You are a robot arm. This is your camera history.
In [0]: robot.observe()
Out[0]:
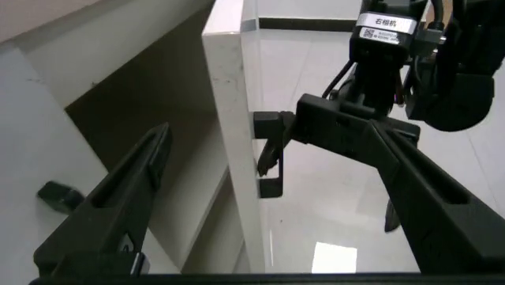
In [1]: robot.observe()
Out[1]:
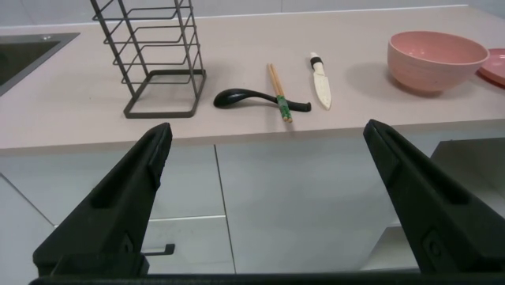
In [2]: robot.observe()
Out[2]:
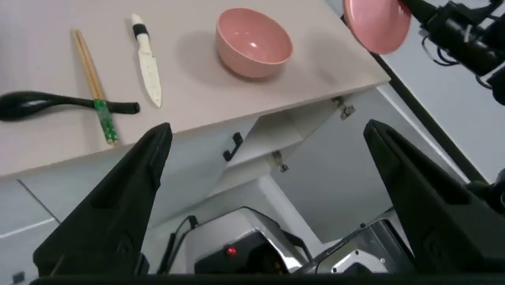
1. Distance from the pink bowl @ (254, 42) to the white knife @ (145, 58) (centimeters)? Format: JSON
{"answer_cm": 22.0}
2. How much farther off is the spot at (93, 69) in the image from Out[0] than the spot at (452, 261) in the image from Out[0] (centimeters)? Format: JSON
{"answer_cm": 14.1}
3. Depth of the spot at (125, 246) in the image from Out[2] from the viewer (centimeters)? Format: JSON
{"answer_cm": 8.2}
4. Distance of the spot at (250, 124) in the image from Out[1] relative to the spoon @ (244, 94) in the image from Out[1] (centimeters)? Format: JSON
{"answer_cm": 5.8}
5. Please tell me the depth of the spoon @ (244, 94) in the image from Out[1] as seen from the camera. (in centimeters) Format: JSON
{"answer_cm": 42.8}
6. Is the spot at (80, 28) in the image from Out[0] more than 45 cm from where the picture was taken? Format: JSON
{"answer": false}
